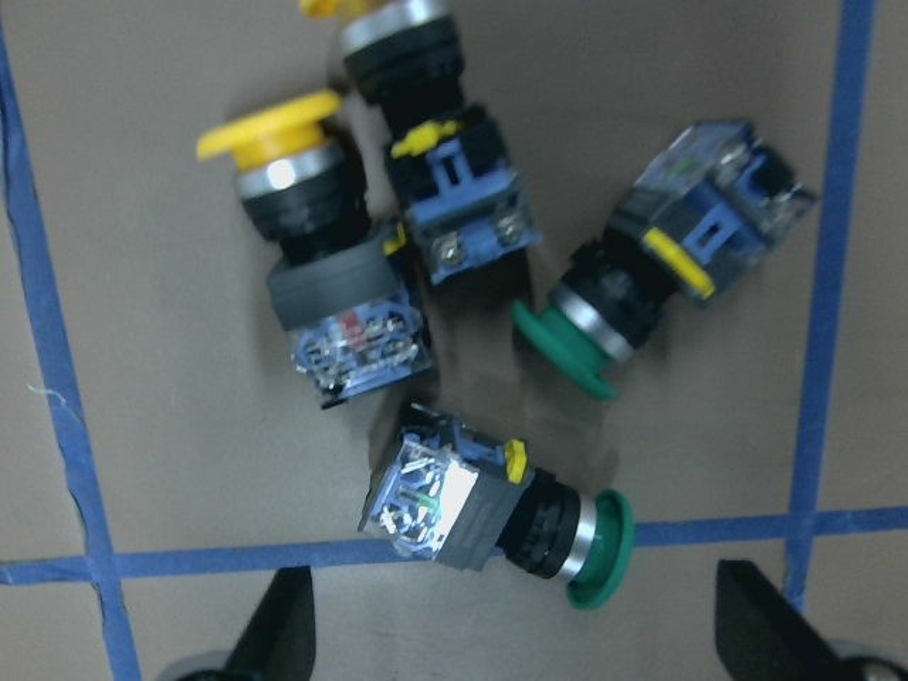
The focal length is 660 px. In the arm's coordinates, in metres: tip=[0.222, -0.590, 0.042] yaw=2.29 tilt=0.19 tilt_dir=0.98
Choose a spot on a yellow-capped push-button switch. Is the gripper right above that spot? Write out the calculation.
Yellow-capped push-button switch: at (281, 131)
Where the gripper would land: (492, 496)
Error right in the image ≈ -0.055 m
Error up in the image ≈ 0.105 m
Image right, in the arm's axes = (cos(yaw), sin(yaw)) = (cos(2.29), sin(2.29)) = (-0.659, 0.752)
Image up, in the arm's axes = (-sin(yaw), cos(yaw)) = (-0.752, -0.659)
Move = error right * image right + error up * image up = -0.055 * (-0.659, 0.752) + 0.105 * (-0.752, -0.659) = (-0.043, -0.111) m
Target = tip + move = (0.222, -0.590) + (-0.043, -0.111) = (0.179, -0.701) m
Length of the move = sqrt((-0.043)^2 + (-0.111)^2) = 0.119 m
Lined up (within 0.02 m)? 0.119 >= 0.02, so no
